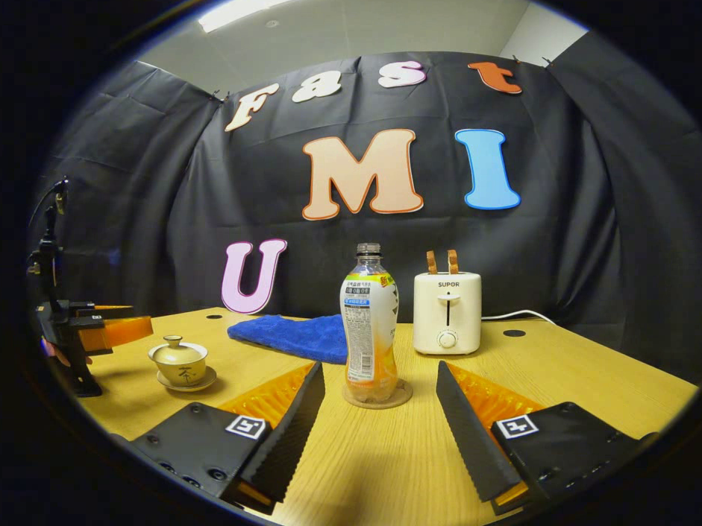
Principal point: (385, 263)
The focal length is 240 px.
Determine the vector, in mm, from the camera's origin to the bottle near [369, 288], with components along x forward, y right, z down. [231, -14, 27]
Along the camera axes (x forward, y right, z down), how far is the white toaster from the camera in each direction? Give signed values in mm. [393, 104, 54]
